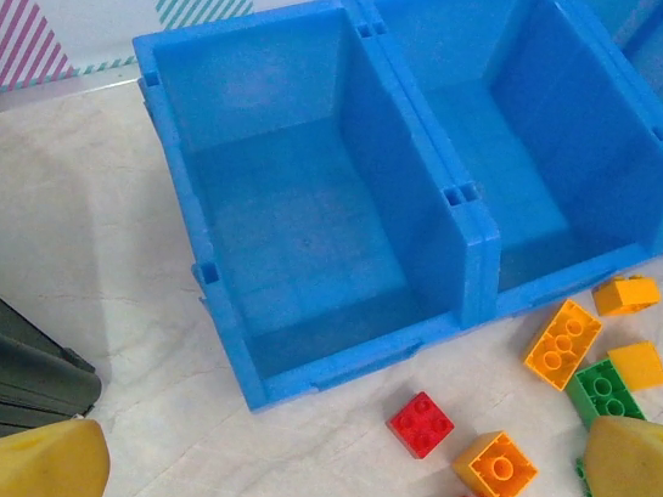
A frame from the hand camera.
How far away does the red lego at (421,423) sit from the point where this was shot?
12.3 inches

point (548,446) vs point (324,86), which is further away
point (324,86)

So how far is the red lego at (421,423) from point (324,86)?
10.5 inches

Say which is nearer to the lens: point (151,174) or point (616,174).
point (616,174)

How far away does point (357,6) sit from the point where this was shot?
13.0 inches

